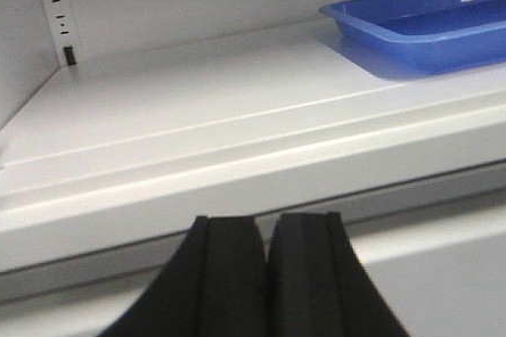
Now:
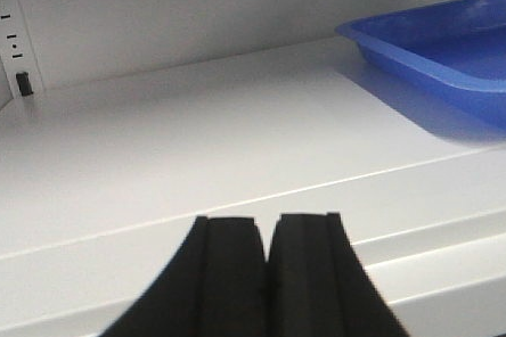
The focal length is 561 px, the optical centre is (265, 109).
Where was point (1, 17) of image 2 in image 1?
[52, 1]
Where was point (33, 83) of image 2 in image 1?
[77, 55]
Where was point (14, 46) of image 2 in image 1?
[62, 24]
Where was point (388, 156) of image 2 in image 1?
[343, 90]
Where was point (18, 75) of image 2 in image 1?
[65, 48]
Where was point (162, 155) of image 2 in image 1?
[185, 96]
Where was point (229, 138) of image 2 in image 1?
[234, 85]
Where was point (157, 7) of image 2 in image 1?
out of view
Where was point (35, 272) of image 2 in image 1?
[107, 154]
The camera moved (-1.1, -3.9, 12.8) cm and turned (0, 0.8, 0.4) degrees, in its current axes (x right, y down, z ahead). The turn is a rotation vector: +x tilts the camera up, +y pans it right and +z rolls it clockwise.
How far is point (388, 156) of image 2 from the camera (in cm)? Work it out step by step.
Match in image 1: (343, 90)
Lens distortion: small
Without the rotation = (343, 90) rotated by (0, -0.8, -0.4) degrees = (335, 90)
Disparity in y = 90 - 156 = -66 px
Pixels from centre = 90 - 109 = -19 px
Depth = (focal length * move down - pixels from centre * move ahead) / disparity = (561 * (-3.9) - (-19) * 12.8) / (-66) = (-2187.9 - (-243.2)) / (-66) = -1944.7 / (-66) = 29.5 cm
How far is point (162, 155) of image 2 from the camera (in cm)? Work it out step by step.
Match in image 1: (185, 96)
Lens distortion: small
Without the rotation = (185, 96) rotated by (0, -0.8, -0.4) degrees = (177, 97)
Disparity in y = 97 - 155 = -58 px
Pixels from centre = 97 - 109 = -12 px
Depth = (focal length * move down - pixels from centre * move ahead) / disparity = (561 * (-3.9) - (-12) * 12.8) / (-58) = (-2187.9 - (-153.6)) / (-58) = -2034.3 / (-58) = 35.1 cm
